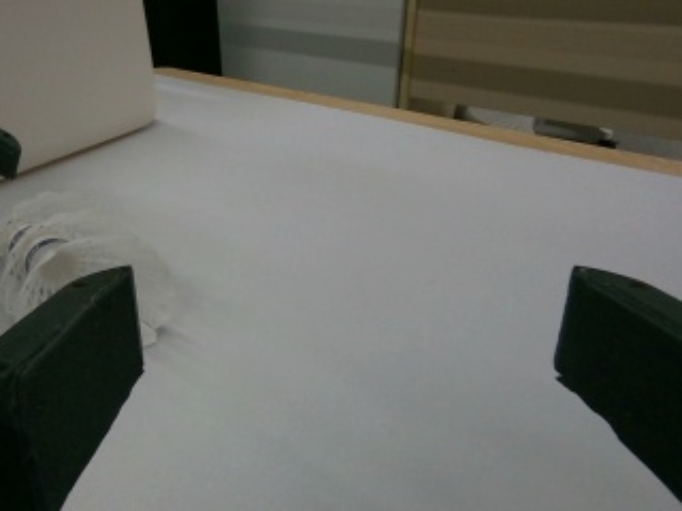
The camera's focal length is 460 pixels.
In terms of distance to the camera, between the spot at pixel <56, 124> and the spot at pixel <585, 245> the larger belongs to the spot at pixel <56, 124>.
The spot at pixel <437, 156> is at a depth of 39.4 cm.
Compared with the spot at pixel <359, 439>, the spot at pixel <486, 318> is farther from the lens by 5.8 cm.
Along the camera's viewing axis, the spot at pixel <3, 320> is 21.9 cm out.
